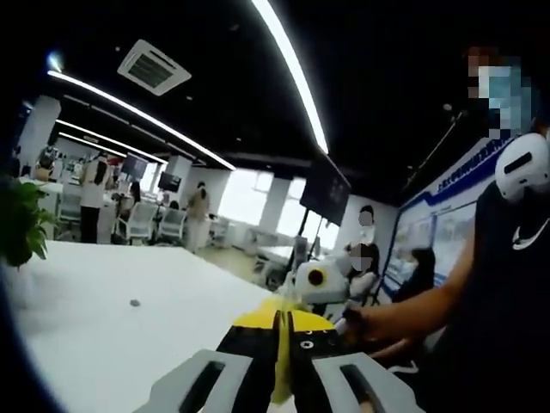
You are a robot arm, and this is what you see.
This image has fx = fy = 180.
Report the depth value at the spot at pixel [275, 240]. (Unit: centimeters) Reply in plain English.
The estimated depth of the spot at pixel [275, 240] from the camera is 466.4 cm.
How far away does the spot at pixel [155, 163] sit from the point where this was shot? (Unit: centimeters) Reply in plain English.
The camera is separated from the spot at pixel [155, 163] by 499.5 cm.
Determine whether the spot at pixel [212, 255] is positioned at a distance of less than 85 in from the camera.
No
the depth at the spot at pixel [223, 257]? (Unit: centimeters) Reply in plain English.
The distance from the camera to the spot at pixel [223, 257] is 383.8 cm.
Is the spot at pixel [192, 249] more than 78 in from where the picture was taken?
Yes
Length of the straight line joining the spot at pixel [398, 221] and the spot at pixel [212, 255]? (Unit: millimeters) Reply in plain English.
From the spot at pixel [398, 221] to the spot at pixel [212, 255] it is 4291 mm.
